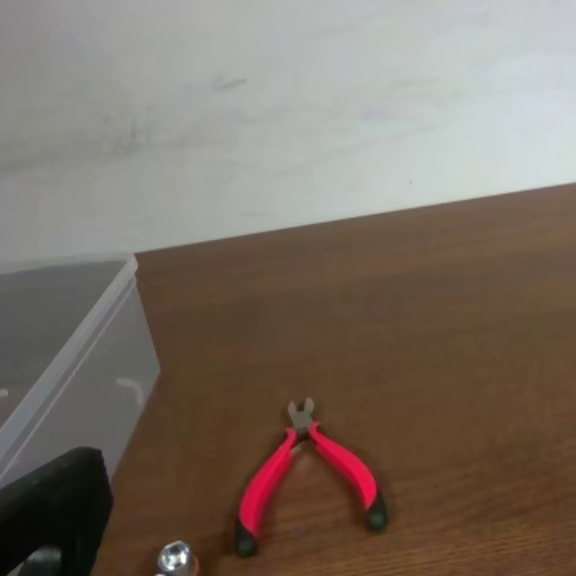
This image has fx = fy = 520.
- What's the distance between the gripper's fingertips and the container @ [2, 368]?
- about 43.0 cm
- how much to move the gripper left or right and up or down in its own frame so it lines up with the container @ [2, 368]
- 28.6 cm left and 16.8 cm down
